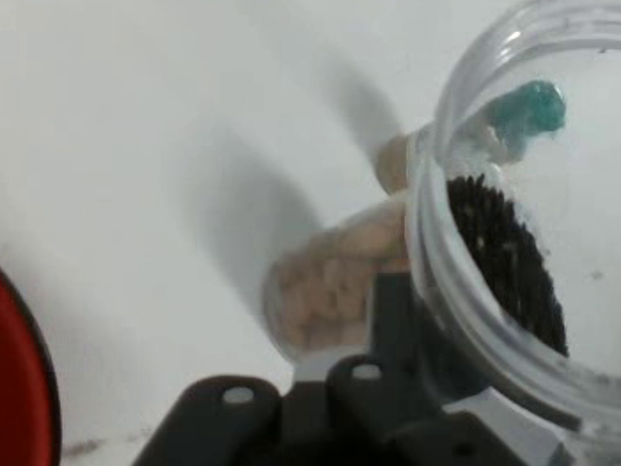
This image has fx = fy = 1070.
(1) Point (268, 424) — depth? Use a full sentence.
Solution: Looking through the camera, point (268, 424) is about 5.4 in away.
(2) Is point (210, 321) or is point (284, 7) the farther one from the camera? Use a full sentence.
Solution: Between point (210, 321) and point (284, 7), the object deeper in the scene is point (284, 7).
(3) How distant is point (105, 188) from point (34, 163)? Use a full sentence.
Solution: The Euclidean distance from point (34, 163) to point (105, 188) measures 1.2 in.
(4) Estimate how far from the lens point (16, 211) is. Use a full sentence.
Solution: Looking through the camera, point (16, 211) is about 17.3 in away.
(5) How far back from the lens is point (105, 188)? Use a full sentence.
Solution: The distance between the camera and point (105, 188) comes out to 18.3 in.
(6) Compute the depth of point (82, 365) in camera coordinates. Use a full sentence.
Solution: Looking through the camera, point (82, 365) is about 17.2 in away.
